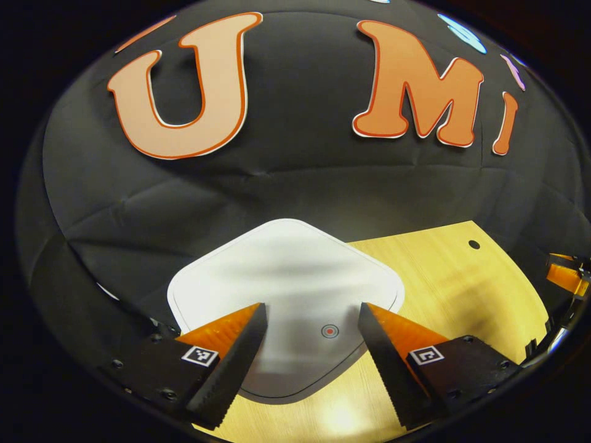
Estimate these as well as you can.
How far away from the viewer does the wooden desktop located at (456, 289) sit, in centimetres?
42.1 cm
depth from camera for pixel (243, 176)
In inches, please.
14.3 in
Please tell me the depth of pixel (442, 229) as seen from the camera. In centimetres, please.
63.8 cm
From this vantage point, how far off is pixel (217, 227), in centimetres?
46.7 cm
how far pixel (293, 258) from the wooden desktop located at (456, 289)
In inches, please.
22.1 in
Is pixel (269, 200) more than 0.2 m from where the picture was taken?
Yes
